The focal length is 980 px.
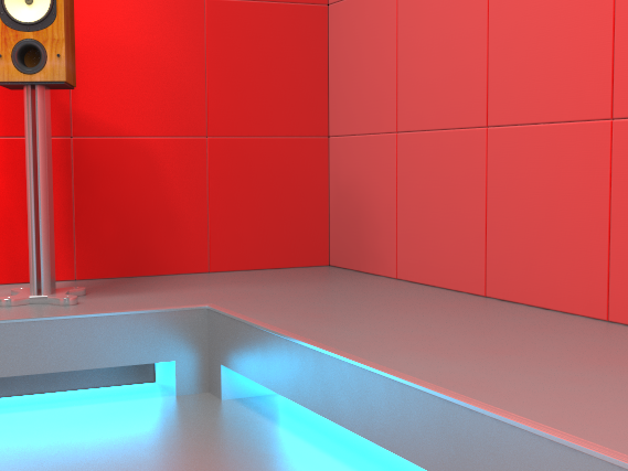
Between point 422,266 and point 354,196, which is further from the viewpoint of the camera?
point 354,196

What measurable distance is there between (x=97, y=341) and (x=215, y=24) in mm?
1422

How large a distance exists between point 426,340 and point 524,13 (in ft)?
3.37

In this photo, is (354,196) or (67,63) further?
(354,196)

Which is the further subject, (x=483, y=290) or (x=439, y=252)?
(x=439, y=252)

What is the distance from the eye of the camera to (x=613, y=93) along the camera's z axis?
2.45m

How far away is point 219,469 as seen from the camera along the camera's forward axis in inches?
82.2

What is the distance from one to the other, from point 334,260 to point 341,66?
0.74 m

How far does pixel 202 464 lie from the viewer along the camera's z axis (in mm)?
2117

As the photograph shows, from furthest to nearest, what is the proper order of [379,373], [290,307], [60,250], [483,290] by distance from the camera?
[60,250]
[483,290]
[290,307]
[379,373]

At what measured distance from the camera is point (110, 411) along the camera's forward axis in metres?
2.56

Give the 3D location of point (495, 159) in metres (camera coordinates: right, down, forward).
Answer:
(0.52, -0.22, 2.87)

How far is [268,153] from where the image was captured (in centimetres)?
368

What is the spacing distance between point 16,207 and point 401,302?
53.9 inches

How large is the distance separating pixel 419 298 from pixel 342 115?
3.33 ft

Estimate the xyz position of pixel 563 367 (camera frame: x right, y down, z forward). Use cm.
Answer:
(48, 26, 194)

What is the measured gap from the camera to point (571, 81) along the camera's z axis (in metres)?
2.58

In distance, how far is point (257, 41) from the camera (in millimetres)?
3632

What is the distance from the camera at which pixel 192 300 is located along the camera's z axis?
2.88m

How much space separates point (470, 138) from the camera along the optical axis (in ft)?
9.75

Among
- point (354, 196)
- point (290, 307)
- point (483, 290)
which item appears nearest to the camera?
point (290, 307)

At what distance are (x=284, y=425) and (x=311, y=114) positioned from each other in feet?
5.28

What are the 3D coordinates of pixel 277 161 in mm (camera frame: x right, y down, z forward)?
(-139, -279, 3700)
